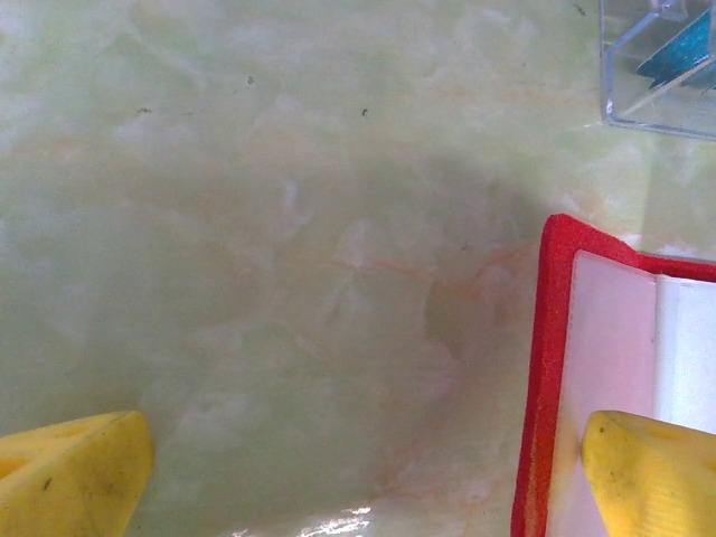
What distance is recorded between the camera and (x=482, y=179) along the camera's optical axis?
12.0 cm

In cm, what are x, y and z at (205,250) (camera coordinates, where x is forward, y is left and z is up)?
(9.9, 3.4, 0.4)

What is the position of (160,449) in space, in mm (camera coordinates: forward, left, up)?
(95, 43, -39)

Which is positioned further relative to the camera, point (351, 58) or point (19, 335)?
point (351, 58)

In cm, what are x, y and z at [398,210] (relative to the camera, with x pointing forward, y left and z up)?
(11.3, -1.0, 1.5)

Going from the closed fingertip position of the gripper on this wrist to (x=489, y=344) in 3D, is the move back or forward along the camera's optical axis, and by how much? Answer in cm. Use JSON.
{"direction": "forward", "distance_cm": 2.4}

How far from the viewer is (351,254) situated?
0.109 metres

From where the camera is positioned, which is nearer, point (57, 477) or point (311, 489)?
point (57, 477)

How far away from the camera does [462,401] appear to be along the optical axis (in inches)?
4.58

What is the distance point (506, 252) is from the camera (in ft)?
0.399

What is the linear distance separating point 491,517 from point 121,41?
0.148 m

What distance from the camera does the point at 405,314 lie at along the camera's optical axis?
11.2 centimetres

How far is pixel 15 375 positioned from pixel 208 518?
5.1 cm

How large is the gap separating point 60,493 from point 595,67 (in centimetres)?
16.7

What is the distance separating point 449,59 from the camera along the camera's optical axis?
11.8cm

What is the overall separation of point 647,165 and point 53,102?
162mm

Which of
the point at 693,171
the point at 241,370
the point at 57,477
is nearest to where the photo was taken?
the point at 57,477

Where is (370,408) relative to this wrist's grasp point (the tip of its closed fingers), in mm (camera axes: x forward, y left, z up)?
(14, -2, -5)

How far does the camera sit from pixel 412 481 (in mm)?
111

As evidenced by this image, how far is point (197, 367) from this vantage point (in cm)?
9.8

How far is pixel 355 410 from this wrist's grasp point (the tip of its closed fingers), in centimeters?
1.4

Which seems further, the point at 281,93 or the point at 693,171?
the point at 693,171

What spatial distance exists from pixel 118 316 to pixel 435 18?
109 millimetres

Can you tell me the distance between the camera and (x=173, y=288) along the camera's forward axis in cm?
9.7

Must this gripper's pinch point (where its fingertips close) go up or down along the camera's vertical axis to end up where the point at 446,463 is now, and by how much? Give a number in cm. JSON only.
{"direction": "down", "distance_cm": 2.1}

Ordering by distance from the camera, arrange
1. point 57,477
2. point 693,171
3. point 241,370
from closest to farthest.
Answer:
point 57,477 → point 241,370 → point 693,171
